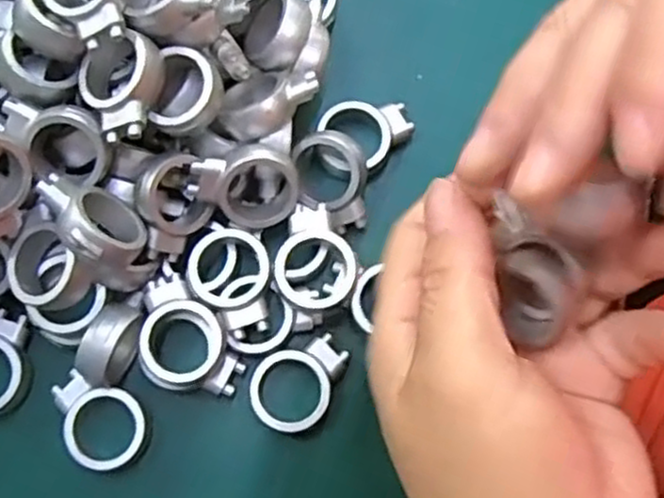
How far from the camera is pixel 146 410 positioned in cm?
23.5

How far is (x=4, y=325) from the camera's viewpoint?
0.777 feet

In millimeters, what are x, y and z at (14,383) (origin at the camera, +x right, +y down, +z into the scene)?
(-102, 43, 233)

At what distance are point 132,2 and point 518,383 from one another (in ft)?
0.52

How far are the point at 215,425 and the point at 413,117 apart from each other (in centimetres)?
12.6

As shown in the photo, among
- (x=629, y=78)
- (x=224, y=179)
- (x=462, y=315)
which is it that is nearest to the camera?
(x=629, y=78)

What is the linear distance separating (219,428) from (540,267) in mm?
111

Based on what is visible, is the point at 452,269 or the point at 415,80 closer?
the point at 452,269

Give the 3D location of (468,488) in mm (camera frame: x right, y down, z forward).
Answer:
(31, 55, 174)

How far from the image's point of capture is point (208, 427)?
9.38 inches

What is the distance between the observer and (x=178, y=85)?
239 mm

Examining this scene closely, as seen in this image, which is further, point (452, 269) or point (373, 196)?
point (373, 196)

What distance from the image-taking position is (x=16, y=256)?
21.9cm

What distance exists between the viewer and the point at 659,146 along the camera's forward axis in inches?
6.27

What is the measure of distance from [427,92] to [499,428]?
13.8 cm

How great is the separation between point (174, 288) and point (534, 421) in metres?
0.12

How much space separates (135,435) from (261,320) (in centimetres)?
5.4

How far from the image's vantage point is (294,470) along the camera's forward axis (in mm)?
239

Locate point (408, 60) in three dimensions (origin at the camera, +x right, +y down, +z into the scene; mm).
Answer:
(28, -69, 274)

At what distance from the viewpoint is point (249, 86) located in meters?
0.25

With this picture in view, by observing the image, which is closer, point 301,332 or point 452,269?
point 452,269

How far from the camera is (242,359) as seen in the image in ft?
0.79

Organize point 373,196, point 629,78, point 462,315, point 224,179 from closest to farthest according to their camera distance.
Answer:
point 629,78 < point 462,315 < point 224,179 < point 373,196
